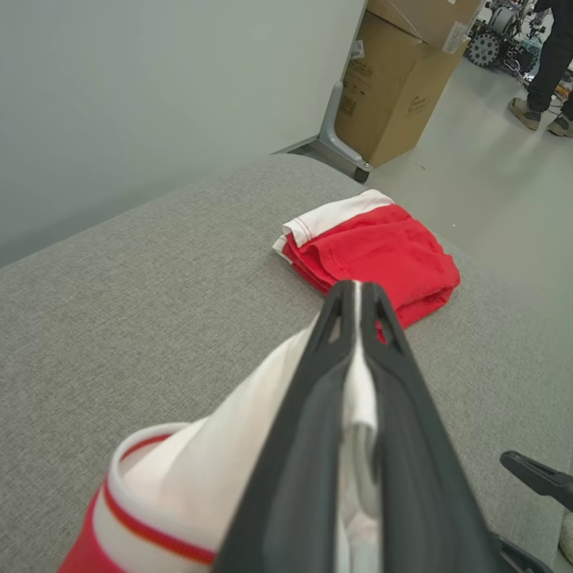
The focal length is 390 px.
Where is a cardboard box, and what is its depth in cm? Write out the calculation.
Pixel: (399, 70)
Edges: (371, 164), (412, 37)
Apparent size = sqrt((412 - 371)^2 + (164 - 37)^2) = 133 px
Real size ≈ 36.1 cm
Depth = focal length * real size / apparent size = 390 * 36.1 / 133 = 105.9 cm
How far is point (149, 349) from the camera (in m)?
0.282
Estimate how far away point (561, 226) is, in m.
1.471
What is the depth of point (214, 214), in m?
0.399
